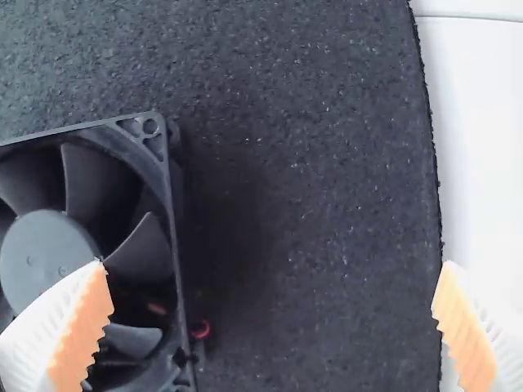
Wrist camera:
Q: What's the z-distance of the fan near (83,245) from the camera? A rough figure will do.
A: 13 cm
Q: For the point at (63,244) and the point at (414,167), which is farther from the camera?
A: the point at (414,167)
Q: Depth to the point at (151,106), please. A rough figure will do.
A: 16 cm
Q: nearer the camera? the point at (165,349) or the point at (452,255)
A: the point at (165,349)
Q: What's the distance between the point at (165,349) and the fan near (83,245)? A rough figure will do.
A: 4 cm
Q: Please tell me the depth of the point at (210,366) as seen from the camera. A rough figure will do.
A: 17 cm
